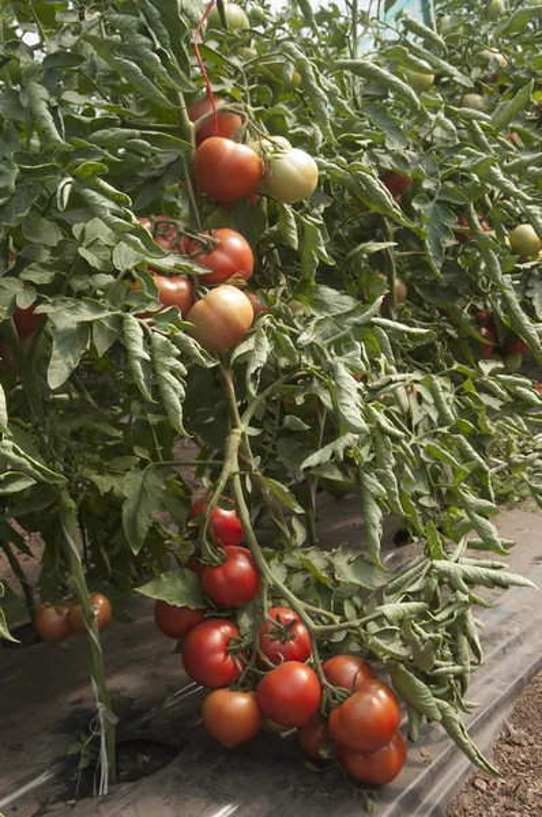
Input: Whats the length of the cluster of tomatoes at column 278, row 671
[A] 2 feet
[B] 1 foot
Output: B
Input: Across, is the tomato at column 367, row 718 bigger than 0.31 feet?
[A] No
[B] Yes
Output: A
